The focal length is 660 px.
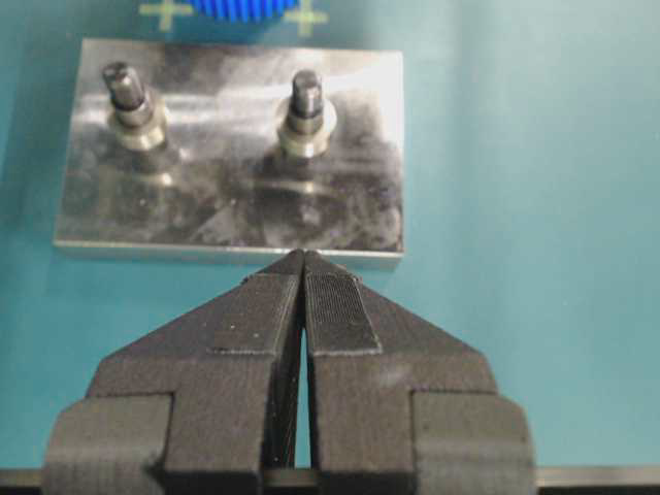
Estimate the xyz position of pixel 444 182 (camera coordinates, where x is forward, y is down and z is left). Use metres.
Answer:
(0.313, -0.029, -0.061)

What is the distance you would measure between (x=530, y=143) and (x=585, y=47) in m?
0.07

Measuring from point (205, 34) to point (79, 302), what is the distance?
147mm

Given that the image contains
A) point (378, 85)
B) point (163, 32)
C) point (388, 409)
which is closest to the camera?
point (388, 409)

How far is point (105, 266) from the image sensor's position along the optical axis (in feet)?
0.97

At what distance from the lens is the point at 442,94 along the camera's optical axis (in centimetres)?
32.7

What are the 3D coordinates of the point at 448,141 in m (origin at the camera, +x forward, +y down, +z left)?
(0.320, -0.049, -0.063)

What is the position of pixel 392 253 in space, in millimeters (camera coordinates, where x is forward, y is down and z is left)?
(279, 4, -32)

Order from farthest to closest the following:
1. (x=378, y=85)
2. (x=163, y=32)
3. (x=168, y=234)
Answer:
(x=163, y=32) > (x=378, y=85) > (x=168, y=234)

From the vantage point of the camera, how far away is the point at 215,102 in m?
0.30

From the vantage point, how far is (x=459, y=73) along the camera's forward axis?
0.33 m

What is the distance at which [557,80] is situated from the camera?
333 millimetres

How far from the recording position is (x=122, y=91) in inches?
9.45

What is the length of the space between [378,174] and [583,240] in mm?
103

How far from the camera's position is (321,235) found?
280mm

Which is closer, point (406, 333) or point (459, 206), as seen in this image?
point (406, 333)

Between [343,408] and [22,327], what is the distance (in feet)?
0.81

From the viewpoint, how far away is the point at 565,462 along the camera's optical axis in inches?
10.91

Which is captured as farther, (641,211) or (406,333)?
(641,211)

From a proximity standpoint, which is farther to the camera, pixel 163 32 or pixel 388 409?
pixel 163 32

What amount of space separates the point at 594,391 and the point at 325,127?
16.4 centimetres

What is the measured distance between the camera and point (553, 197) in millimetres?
313
